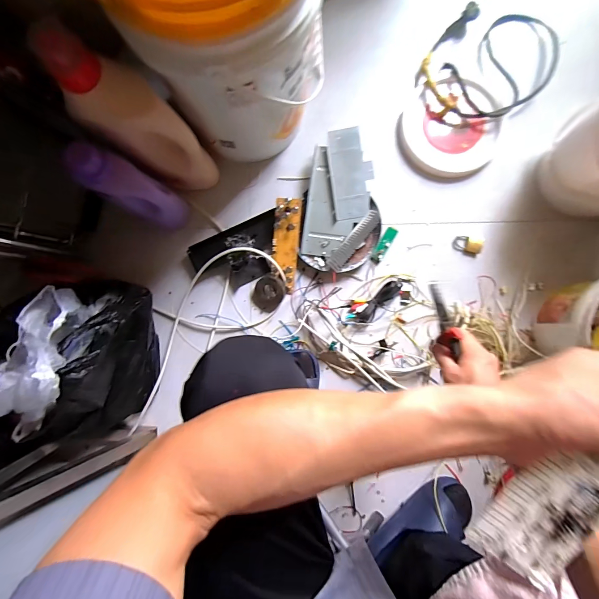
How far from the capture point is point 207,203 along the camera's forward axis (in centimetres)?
72.9

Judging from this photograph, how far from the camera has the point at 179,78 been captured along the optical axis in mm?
453

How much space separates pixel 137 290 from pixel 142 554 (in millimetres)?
548

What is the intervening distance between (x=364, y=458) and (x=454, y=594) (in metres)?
0.459

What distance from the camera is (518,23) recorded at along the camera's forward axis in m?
0.685

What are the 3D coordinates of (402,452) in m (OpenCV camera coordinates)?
(0.072, 0.107, 0.234)

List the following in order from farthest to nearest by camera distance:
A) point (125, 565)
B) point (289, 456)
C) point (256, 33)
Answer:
point (256, 33) > point (289, 456) > point (125, 565)

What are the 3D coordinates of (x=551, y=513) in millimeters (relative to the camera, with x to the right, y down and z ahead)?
(186, 157, 251)

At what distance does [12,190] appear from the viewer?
537 millimetres

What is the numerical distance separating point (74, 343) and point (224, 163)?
0.473 meters

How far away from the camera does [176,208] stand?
0.669 m

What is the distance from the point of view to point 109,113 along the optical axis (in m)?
0.486

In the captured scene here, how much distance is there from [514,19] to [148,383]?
1100mm

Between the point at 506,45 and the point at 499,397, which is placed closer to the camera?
the point at 499,397

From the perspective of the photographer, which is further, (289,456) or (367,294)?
(367,294)

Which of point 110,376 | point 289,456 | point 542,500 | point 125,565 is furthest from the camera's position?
point 110,376

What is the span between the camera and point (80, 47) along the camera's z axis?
39.8 centimetres

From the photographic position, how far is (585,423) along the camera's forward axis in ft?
0.695

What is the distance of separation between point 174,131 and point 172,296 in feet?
1.143

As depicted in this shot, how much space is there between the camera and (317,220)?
2.347ft

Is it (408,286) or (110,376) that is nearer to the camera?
(110,376)

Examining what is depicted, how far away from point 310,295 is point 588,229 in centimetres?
63.5

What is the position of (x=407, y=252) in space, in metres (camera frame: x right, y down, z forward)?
(0.242, -0.108, 0.736)
